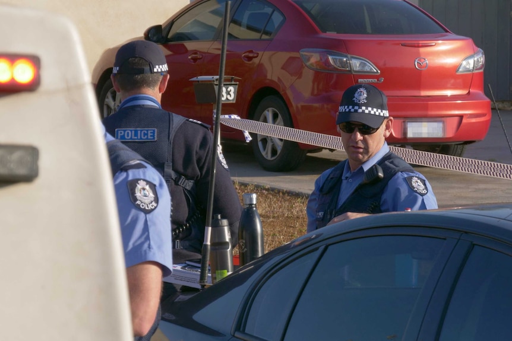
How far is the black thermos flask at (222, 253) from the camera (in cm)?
738.3
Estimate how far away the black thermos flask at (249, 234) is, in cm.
760.2
